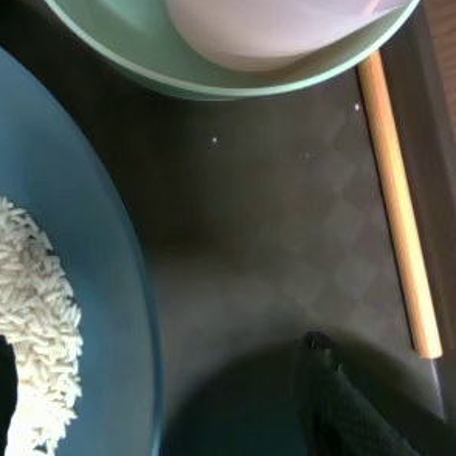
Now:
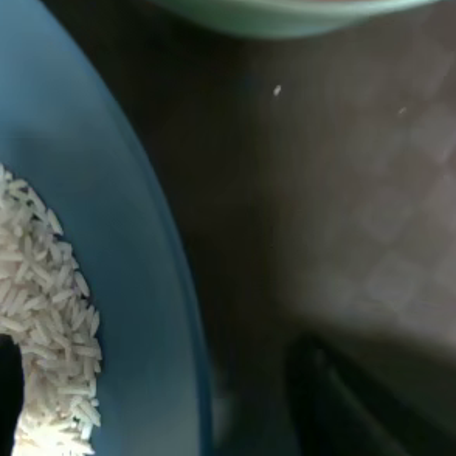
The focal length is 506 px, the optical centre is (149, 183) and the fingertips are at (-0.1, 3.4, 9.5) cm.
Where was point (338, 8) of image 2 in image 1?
[245, 91]
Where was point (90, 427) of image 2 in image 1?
[74, 397]
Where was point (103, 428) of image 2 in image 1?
[83, 399]
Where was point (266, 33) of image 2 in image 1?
[204, 99]
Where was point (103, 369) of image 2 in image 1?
[82, 353]
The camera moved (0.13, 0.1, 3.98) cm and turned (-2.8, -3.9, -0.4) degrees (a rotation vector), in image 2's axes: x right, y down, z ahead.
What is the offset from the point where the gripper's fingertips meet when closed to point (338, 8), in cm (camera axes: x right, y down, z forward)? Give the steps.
In image 1: (245, 91)
Lens distortion: small
Without the rotation = (245, 91) rotated by (2.8, 3.9, 0.4) degrees = (283, 64)
Shift in y = 64 − 8 = 56 px
Pixels from centre = 64 − 183 = -119 px
Depth = (focal length × move down − pixels from centre × move ahead) / shift = (506 × 0.1 − (-119) × 3.98) / 56 = (50.6 − (-473.62)) / 56 = 524.22 / 56 = 9.4 cm
Right of the camera = (x − centre x) × depth / focal length = (338 − 149) × 9.4 / 506 = 3.5 cm
Down from the camera = (y − centre y) × depth / focal length = (8 − 183) × 9.4 / 506 = -3.3 cm
From the fingertips = (right, down, depth) − fingertips = (3.5, -3.3, 9.4) − (-0.1, 3.4, 9.5) = (3.6, -6.7, -0.1) cm
Would closing now pinch that exact spot? no
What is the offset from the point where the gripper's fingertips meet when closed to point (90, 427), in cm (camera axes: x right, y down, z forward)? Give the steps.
In image 1: (74, 397)
Lens distortion: small
Without the rotation = (74, 397) rotated by (2.8, 3.9, 0.4) degrees = (109, 367)
Shift in y = 367 − 427 = -60 px
Pixels from centre = 367 − 183 = 184 px
Depth = (focal length × move down − pixels from centre × move ahead) / shift = (506 × 0.1 − 184 × 3.98) / (-60) = (50.6 − 732.32) / (-60) = -681.72 / (-60) = 11.4 cm
Right of the camera = (x − centre x) × depth / focal length = (90 − 149) × 11.4 / 506 = -1.3 cm
Down from the camera = (y − centre y) × depth / focal length = (427 − 183) × 11.4 / 506 = 5.5 cm
From the fingertips = (right, down, depth) − fingertips = (-1.3, 5.5, 11.4) − (-0.1, 3.4, 9.5) = (-1.2, 2.1, 1.9) cm
Would closing now pinch that exact spot? no
